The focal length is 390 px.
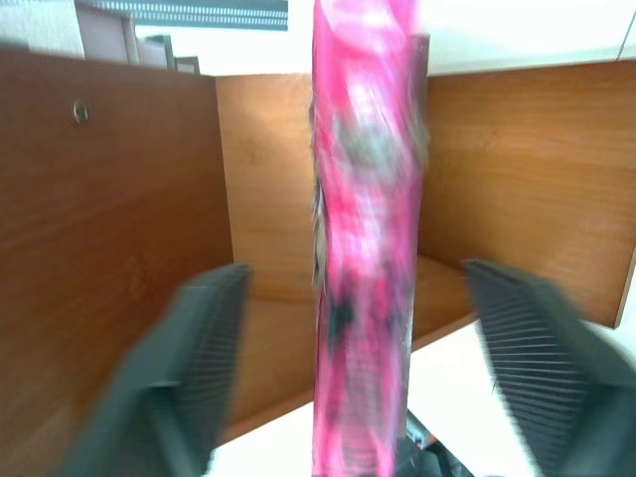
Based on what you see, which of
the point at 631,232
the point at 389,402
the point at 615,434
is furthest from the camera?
the point at 631,232

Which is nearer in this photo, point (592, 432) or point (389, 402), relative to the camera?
point (592, 432)

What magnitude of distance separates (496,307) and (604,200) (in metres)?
0.195

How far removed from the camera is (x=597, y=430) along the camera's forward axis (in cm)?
6.3

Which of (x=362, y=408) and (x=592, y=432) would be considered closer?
(x=592, y=432)

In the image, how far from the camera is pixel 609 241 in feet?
0.770

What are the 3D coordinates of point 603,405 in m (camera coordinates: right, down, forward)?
(0.045, 0.026, 0.061)

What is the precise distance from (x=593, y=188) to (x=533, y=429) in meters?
0.216

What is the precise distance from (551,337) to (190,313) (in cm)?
6.8

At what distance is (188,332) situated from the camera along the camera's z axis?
71 mm

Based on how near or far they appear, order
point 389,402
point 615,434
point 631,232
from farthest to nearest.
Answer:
point 631,232 > point 389,402 > point 615,434

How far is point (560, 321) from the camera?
72mm

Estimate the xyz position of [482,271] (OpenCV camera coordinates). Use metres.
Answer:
(0.042, 0.008, 0.100)

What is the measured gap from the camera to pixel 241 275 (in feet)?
0.324

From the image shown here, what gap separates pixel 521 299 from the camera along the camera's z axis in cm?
8.1

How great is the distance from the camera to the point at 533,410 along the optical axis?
0.249 feet

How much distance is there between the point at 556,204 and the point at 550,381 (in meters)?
0.230

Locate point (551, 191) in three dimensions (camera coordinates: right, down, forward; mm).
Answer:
(158, -33, 264)

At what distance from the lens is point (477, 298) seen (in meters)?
0.103

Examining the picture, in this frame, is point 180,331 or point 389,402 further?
point 389,402

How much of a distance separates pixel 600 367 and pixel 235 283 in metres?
0.073

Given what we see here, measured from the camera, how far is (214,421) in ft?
0.244
